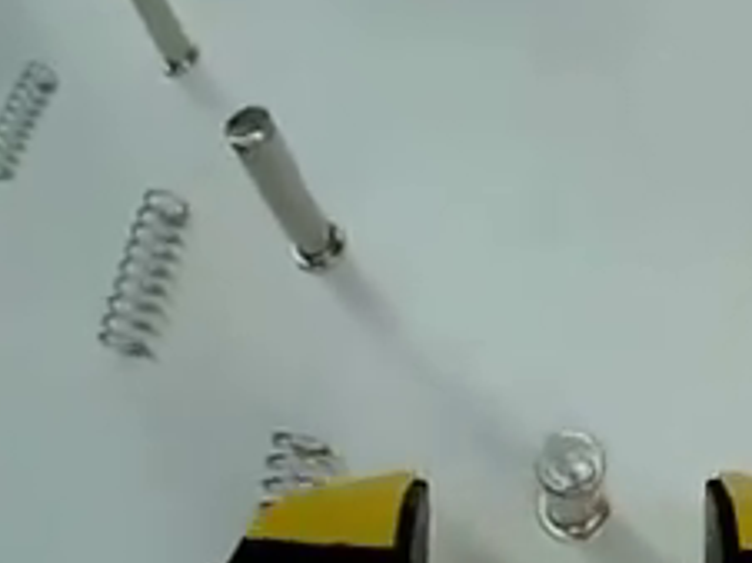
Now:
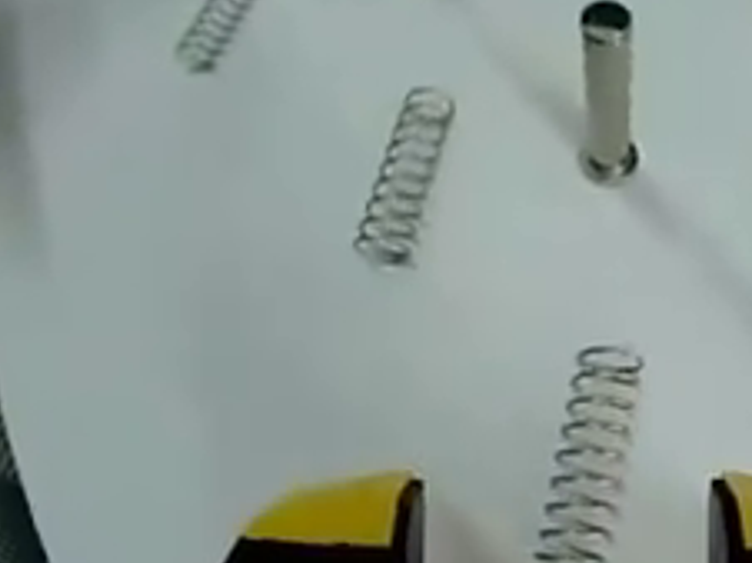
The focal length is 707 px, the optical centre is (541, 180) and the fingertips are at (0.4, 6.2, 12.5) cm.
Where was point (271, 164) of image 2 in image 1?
[46, 267]
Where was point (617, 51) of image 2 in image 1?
[271, 153]
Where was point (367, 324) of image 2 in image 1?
[118, 414]
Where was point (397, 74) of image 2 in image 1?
[149, 174]
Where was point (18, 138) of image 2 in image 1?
out of view
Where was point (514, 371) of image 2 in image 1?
[226, 454]
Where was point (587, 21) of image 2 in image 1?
[233, 129]
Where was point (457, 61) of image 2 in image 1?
[201, 158]
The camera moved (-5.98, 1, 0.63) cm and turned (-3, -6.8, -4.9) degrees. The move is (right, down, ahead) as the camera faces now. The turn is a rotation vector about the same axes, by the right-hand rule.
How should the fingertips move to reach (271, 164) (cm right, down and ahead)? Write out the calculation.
Match in image 1: (46, 267)
Lens distortion: too large to triangulate
Depth: about 20.8 cm
Right of the camera: about -8.4 cm
Down from the camera: about -0.5 cm
From the fingertips = (right, down, depth) - fingertips = (-8.4, -0.5, 20.8) - (0.4, 6.2, 12.5) = (-8.8, -6.7, 8.3) cm
Is that point where the fingertips would close? no
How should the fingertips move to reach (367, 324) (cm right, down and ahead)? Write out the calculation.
Match in image 1: (118, 414)
Lens distortion: too large to triangulate
Depth: about 17.6 cm
Right of the camera: about -4.5 cm
Down from the camera: about 3.7 cm
From the fingertips = (right, down, depth) - fingertips = (-4.5, 3.7, 17.6) - (0.4, 6.2, 12.5) = (-4.9, -2.5, 5.1) cm
Is that point where the fingertips would close? no
